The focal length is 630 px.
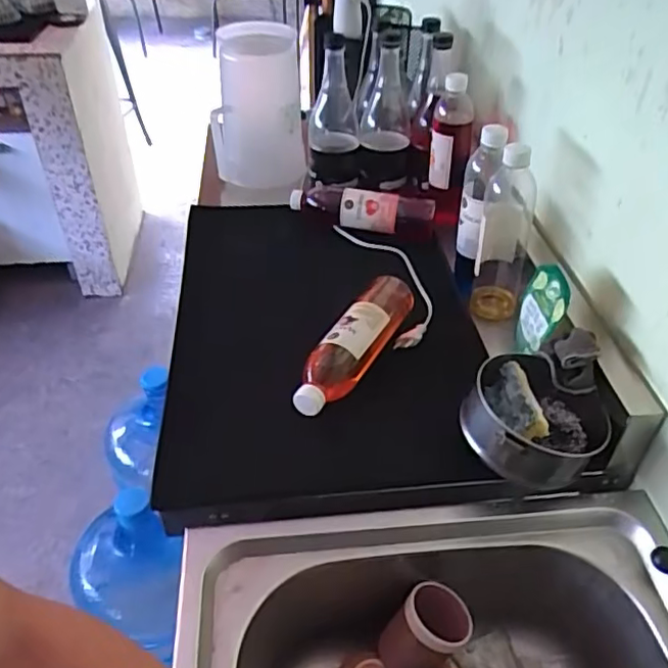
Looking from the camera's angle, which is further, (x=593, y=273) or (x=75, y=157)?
(x=75, y=157)

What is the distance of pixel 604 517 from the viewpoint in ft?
2.070

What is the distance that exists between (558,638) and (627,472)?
7.56 inches

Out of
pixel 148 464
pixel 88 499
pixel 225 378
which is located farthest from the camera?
pixel 88 499

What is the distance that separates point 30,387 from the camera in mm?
1777

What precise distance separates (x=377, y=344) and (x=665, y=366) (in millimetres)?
306

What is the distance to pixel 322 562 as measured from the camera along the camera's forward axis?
609 mm

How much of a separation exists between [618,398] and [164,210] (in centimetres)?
234.5

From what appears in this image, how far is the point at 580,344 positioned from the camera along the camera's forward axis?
26.27 inches

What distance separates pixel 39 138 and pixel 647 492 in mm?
1733

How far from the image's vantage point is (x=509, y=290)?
0.889m

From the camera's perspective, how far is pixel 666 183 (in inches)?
23.69

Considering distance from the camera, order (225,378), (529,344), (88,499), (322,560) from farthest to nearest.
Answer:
(88,499) → (225,378) → (529,344) → (322,560)

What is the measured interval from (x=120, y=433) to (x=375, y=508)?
0.784 meters

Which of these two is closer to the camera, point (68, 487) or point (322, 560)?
point (322, 560)

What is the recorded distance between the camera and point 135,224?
95.68 inches

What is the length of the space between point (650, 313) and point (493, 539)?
28.1 cm

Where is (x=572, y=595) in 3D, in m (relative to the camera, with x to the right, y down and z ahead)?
(0.247, 0.271, 0.635)

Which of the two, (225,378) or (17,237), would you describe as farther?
(17,237)

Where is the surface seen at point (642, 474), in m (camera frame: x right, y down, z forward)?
(0.329, 0.150, 0.656)

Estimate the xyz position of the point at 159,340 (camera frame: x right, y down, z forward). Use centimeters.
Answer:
(-53.0, 2.1, 191.9)

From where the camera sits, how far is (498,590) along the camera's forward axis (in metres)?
0.653

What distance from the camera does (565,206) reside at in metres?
0.780
